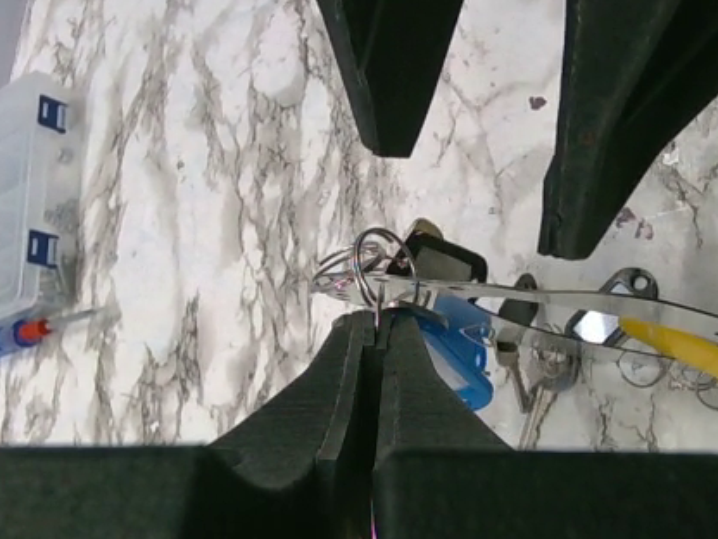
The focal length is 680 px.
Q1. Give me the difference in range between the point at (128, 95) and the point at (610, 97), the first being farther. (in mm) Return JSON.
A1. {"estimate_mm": 463}

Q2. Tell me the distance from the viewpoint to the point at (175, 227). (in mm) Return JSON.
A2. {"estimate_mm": 494}

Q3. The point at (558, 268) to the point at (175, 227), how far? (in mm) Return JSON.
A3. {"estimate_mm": 288}

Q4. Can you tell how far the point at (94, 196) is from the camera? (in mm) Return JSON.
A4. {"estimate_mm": 565}

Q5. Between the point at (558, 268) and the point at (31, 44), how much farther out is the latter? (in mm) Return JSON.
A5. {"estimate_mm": 370}

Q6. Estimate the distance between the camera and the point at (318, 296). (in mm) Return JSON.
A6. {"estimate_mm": 403}

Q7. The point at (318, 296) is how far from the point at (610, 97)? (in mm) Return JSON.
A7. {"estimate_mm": 308}

